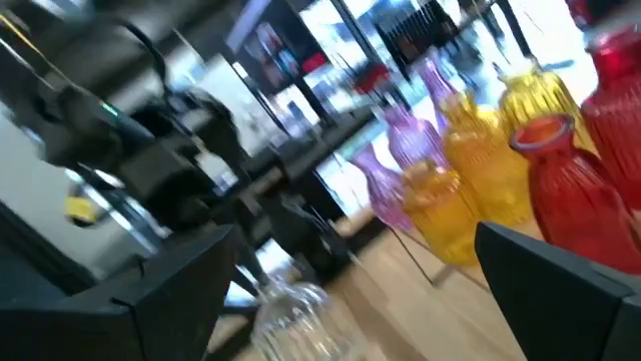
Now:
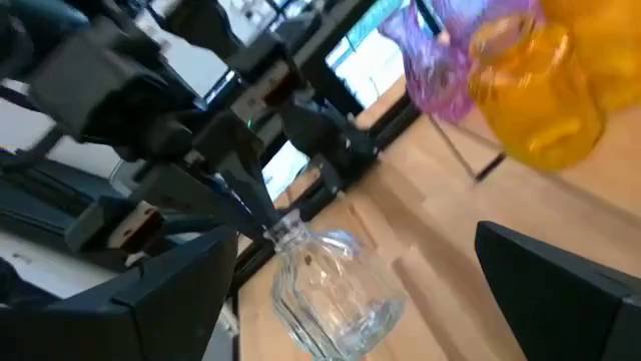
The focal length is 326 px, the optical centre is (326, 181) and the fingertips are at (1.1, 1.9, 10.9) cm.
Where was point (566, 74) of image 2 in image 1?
[463, 201]
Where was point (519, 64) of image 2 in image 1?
[429, 192]
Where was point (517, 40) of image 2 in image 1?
[427, 177]
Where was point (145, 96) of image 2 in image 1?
[185, 182]
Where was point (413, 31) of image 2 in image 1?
[374, 163]
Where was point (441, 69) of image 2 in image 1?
[394, 191]
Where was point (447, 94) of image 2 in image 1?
[397, 209]
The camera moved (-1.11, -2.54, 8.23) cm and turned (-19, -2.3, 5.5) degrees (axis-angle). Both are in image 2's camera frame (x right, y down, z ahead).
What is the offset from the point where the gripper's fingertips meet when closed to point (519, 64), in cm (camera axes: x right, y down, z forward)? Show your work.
Same point in image 1: (429, 192)
Lens distortion: small
With the camera's turn undone = (429, 192) rotated by (19, 2.3, -5.5) degrees = (445, 69)
Shift in x = 445 - 519 = -74 px
Pixels from centre = 445 - 326 = 119 px
Depth = (focal length × move right - pixels from centre × move ahead) / shift = (326 × (-1.11) - 119 × 8.23) / (-74) = (-361.86 - 979.37) / (-74) = -1341.23 / (-74) = 18.1 cm
Right of the camera = (x - centre x) × depth / focal length = (519 - 326) × 18.1 / 326 = 10.7 cm
Down from the camera = (y - centre y) × depth / focal length = (64 - 181) × 18.1 / 326 = -6.5 cm
Offset = (right, down, depth) - fingertips = (10.7, -6.5, 18.1) - (1.1, 1.9, 10.9) = (9.6, -8.4, 7.2) cm
Between the fingers? no
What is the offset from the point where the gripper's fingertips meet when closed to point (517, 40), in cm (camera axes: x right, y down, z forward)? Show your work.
Same point in image 1: (427, 177)
Lens distortion: small
With the camera's turn undone = (427, 177) rotated by (19, 2.3, -5.5) degrees = (443, 52)
Shift in x = 443 - 517 = -74 px
Pixels from centre = 443 - 326 = 117 px
Depth = (focal length × move right - pixels from centre × move ahead) / shift = (326 × (-1.11) - 117 × 8.23) / (-74) = (-361.86 - 962.91) / (-74) = -1324.77 / (-74) = 17.9 cm
Right of the camera = (x - centre x) × depth / focal length = (517 - 326) × 17.9 / 326 = 10.5 cm
Down from the camera = (y - centre y) × depth / focal length = (40 - 181) × 17.9 / 326 = -7.7 cm
Offset = (right, down, depth) - fingertips = (10.5, -7.7, 17.9) - (1.1, 1.9, 10.9) = (9.4, -9.6, 7.0) cm
Between the fingers? no
